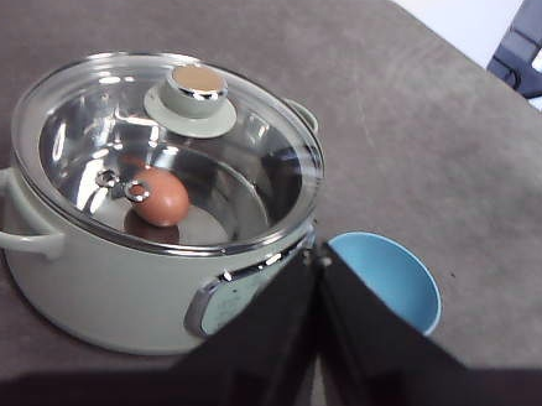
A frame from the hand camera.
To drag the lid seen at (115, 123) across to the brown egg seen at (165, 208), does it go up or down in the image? down
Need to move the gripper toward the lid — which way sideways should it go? left
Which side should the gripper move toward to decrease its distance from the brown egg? left
